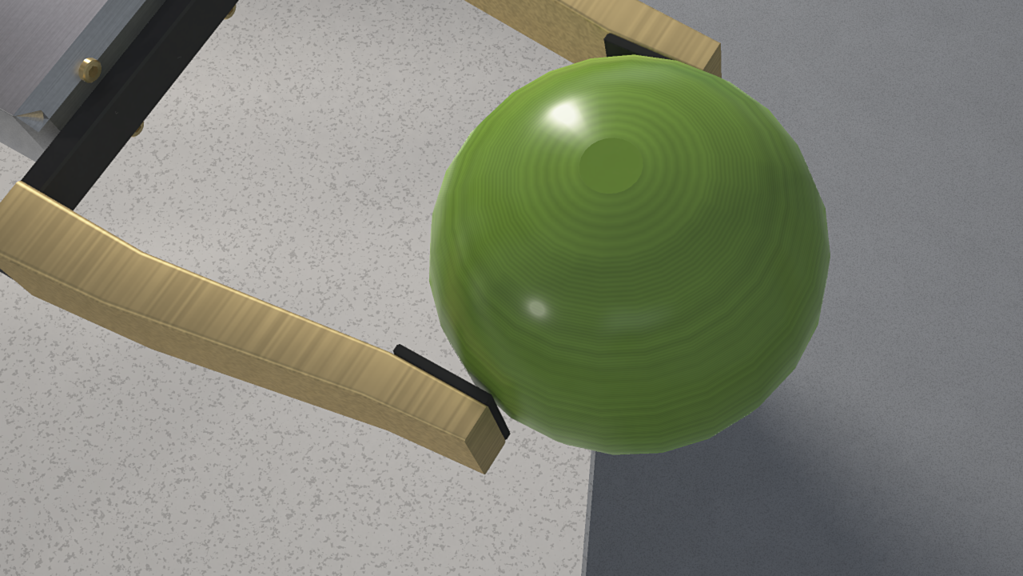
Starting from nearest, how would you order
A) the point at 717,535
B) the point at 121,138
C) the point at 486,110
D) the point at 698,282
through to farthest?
the point at 698,282
the point at 121,138
the point at 486,110
the point at 717,535

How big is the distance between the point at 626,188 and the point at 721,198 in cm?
1.5

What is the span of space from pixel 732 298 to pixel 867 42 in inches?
57.78

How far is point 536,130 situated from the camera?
21.3cm

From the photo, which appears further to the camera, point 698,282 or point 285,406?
point 285,406

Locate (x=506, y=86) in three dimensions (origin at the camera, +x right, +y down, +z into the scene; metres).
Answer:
(-0.003, -0.105, 0.689)

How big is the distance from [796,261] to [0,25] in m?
0.17

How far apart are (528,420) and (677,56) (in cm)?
7.4

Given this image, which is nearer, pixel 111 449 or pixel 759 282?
pixel 759 282

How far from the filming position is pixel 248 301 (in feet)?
0.78

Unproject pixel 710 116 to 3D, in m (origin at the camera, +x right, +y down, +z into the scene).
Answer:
(0.032, -0.028, 0.212)

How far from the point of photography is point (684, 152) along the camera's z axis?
20.7 cm

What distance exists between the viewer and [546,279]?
0.672 ft

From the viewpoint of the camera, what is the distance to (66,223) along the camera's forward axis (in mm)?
248

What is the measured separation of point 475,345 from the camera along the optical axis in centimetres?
21.8

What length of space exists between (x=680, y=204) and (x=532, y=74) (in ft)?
1.65

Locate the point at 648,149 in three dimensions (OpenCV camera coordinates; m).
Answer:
(0.022, -0.022, 0.207)

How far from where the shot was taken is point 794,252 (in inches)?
8.28

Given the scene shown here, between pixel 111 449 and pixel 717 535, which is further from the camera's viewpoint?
pixel 717 535

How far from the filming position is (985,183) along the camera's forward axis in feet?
4.82

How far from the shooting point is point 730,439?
1.29 meters

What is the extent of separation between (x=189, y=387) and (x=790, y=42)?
1155 mm

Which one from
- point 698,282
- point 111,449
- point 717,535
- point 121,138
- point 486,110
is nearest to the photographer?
point 698,282
